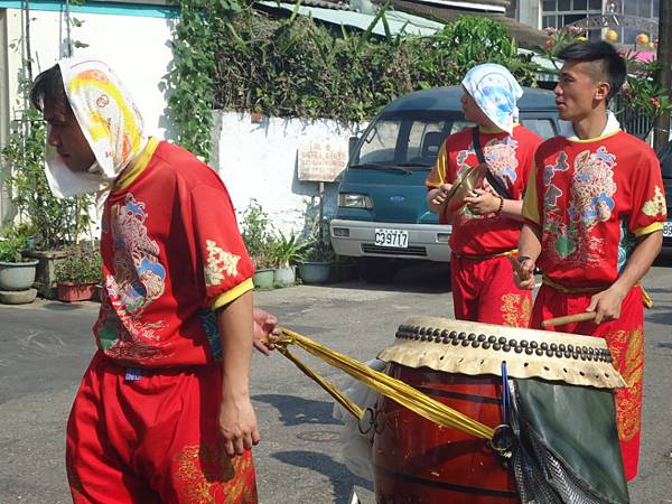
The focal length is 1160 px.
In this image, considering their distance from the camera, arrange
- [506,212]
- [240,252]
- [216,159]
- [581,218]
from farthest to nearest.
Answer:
[216,159]
[506,212]
[581,218]
[240,252]

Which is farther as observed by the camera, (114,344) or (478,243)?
(478,243)

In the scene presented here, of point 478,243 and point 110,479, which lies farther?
point 478,243

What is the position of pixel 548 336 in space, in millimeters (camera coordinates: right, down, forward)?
(653, 260, 3576)

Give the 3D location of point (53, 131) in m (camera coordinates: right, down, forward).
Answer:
(-0.77, -0.33, 3.17)

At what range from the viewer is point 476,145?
5895mm

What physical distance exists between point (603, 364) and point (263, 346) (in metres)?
1.09

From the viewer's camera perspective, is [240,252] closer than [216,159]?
Yes

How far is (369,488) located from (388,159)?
762 cm

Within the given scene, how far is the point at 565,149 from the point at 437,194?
1.20 m

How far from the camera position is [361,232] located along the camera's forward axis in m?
12.5

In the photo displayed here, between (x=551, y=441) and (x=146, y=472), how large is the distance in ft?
3.95

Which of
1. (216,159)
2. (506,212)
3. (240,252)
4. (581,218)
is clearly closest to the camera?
(240,252)

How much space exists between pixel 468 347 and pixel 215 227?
969 mm

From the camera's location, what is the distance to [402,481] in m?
3.70

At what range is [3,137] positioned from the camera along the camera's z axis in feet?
39.2

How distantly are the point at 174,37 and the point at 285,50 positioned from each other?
4.44 feet

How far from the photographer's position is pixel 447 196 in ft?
17.8

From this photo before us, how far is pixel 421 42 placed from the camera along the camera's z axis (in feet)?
51.2

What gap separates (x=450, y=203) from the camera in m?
5.43

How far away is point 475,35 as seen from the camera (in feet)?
52.2

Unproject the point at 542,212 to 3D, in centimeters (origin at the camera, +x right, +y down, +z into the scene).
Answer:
(84, -16, 473)

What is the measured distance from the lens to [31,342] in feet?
30.2
